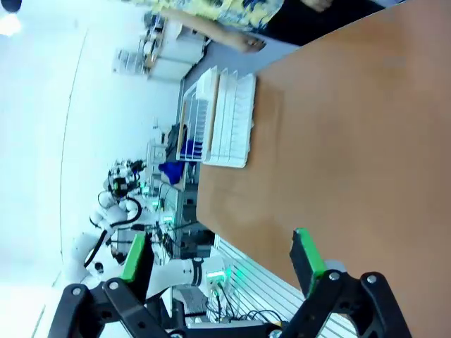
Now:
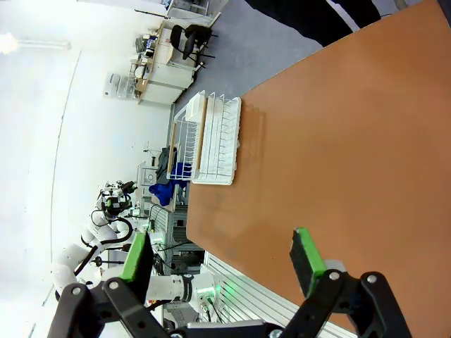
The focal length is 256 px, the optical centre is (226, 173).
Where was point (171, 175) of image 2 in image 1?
[181, 155]
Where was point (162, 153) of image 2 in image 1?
[172, 131]
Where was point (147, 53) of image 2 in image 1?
[156, 29]
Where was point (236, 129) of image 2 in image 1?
[250, 109]
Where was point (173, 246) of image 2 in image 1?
[182, 226]
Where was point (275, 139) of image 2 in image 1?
[293, 120]
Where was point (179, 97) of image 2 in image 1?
[189, 72]
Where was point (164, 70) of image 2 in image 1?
[173, 44]
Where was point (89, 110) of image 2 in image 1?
[97, 88]
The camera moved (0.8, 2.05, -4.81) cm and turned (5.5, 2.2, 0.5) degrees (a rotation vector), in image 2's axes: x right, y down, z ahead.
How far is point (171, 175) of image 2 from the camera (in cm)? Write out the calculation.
In image 1: (181, 155)
Lens distortion: small
With the camera's turn undone = (181, 155) rotated by (-5.5, -2.2, -0.5) degrees = (171, 180)
Disparity in y = 180 − 175 = 5 px, too small to triangulate
Estimated depth ≈ 204.0 cm
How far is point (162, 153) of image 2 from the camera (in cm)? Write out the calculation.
In image 1: (172, 131)
Lens distortion: small
With the camera's turn undone = (172, 131) rotated by (-5.5, -2.2, -0.5) degrees = (162, 156)
Disparity in y = 156 − 153 = 3 px, too small to triangulate
Estimated depth ≈ 235.8 cm
